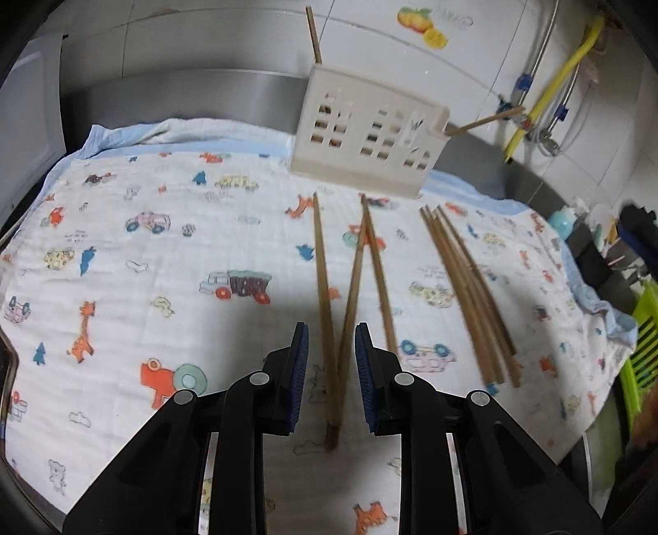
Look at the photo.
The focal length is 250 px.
estimated depth of pixel column 435, row 332 (centimetres) ... 20.0
d(pixel column 523, row 222, pixel column 362, row 438) (centimetres) ... 57.4
pixel column 195, row 386 compared to pixel column 523, row 222, nearer ... pixel column 195, row 386
